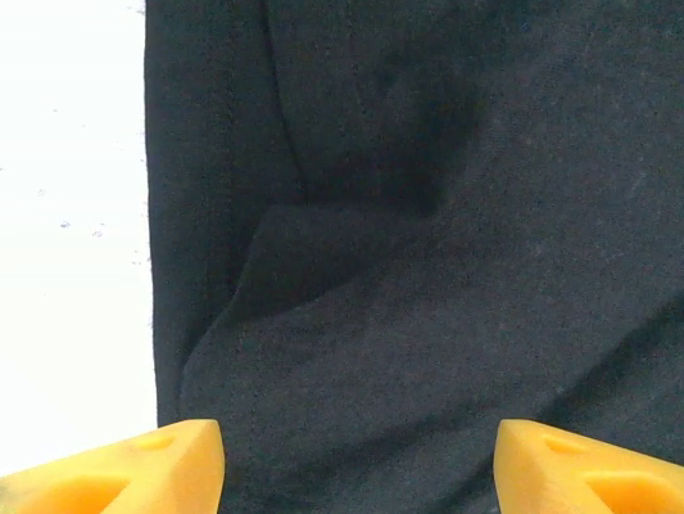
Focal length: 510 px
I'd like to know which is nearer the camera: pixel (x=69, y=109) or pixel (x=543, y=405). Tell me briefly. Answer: Between pixel (x=69, y=109) and pixel (x=543, y=405), the lens is nearest to pixel (x=69, y=109).
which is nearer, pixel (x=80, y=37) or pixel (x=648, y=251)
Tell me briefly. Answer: Between pixel (x=80, y=37) and pixel (x=648, y=251), the one closer to the camera is pixel (x=80, y=37).
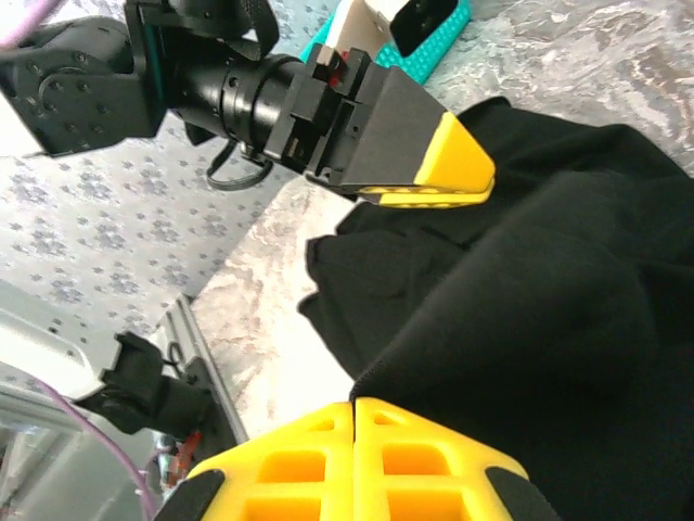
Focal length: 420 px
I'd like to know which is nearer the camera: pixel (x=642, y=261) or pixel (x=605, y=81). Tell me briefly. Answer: Between pixel (x=642, y=261) and pixel (x=605, y=81), the lens is nearest to pixel (x=642, y=261).
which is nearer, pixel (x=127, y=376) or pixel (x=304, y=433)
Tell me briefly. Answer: Between pixel (x=127, y=376) and pixel (x=304, y=433), the one closer to the camera is pixel (x=304, y=433).
